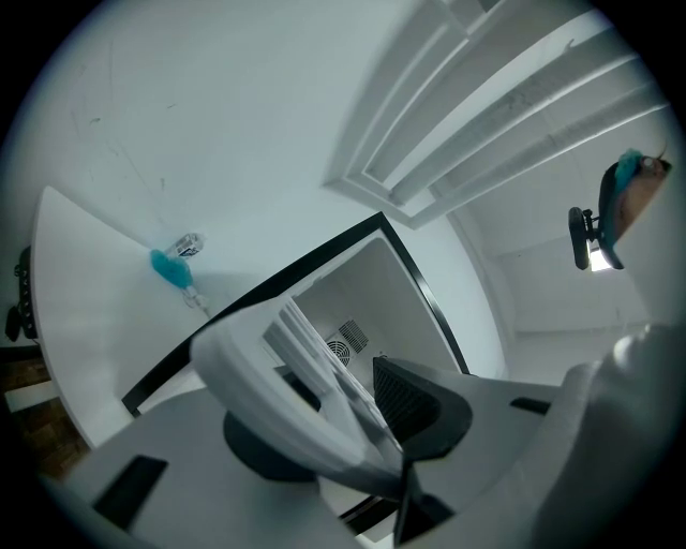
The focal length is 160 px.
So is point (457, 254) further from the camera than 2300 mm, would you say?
no
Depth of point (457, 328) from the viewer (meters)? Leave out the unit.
1.009
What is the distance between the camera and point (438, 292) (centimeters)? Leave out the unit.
99.4
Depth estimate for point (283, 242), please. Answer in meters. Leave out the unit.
0.677
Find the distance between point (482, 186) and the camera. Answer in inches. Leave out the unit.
22.5
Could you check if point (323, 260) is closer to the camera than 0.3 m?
yes
